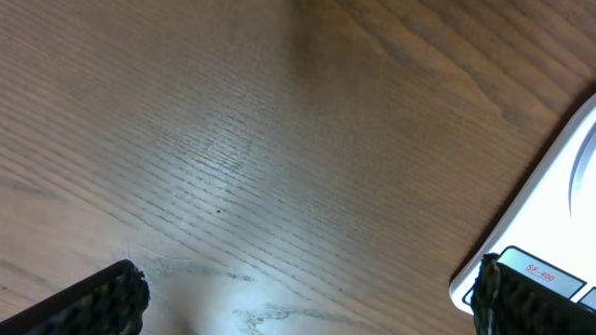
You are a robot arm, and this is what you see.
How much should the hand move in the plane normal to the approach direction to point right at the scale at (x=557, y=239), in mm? Right: 163 mm / down: 76 mm
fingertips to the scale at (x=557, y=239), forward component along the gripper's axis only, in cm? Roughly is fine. Approx. 11 cm
